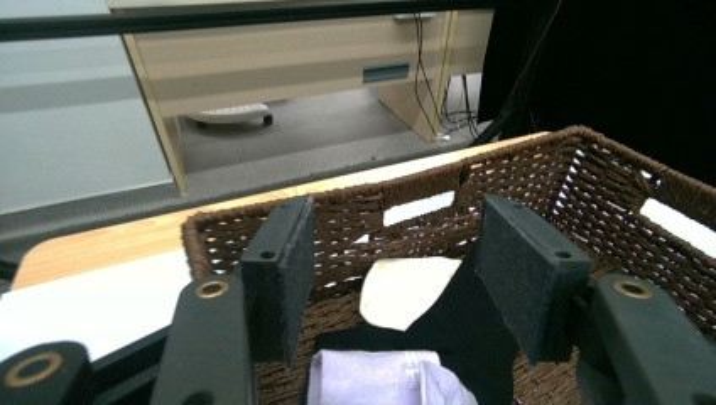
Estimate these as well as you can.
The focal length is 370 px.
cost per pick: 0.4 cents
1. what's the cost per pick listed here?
the cost per pick is 0.4 cents.
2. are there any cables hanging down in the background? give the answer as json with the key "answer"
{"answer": "yes"}
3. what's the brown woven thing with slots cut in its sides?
it's a wicker-style basket.
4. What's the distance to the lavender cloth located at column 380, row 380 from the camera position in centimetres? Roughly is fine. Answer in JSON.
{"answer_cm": 22}
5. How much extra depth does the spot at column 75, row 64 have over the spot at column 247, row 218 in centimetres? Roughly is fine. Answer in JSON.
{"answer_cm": 82}
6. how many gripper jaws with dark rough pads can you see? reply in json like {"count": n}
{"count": 2}
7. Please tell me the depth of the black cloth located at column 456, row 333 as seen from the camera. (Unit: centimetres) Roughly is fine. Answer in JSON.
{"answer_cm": 28}
